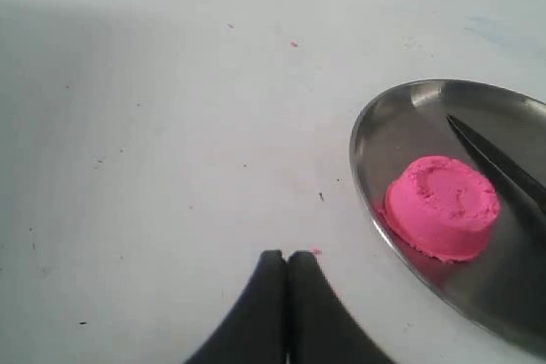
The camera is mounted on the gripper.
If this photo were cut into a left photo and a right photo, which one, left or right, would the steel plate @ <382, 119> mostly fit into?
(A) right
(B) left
A
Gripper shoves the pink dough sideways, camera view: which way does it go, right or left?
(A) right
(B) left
A
